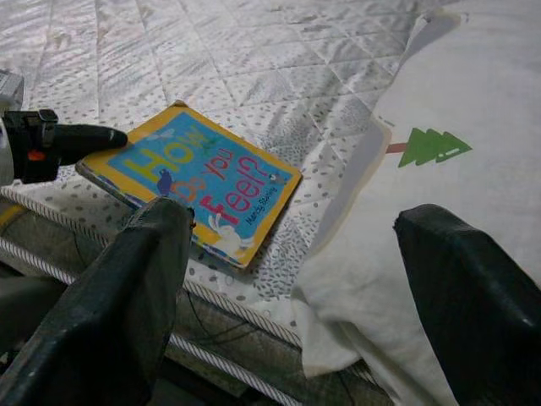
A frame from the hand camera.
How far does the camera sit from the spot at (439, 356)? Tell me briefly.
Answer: About 8.0 cm.
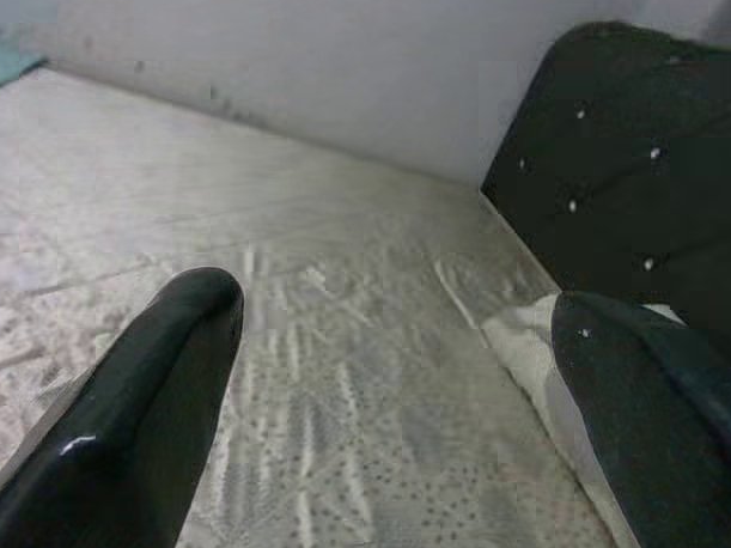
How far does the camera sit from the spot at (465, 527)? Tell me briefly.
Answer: About 52.7 cm.
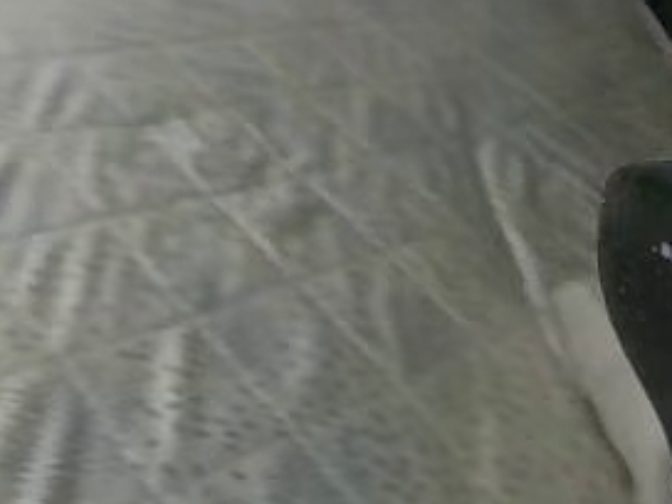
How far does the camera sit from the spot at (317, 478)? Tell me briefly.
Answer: About 58.2 cm.
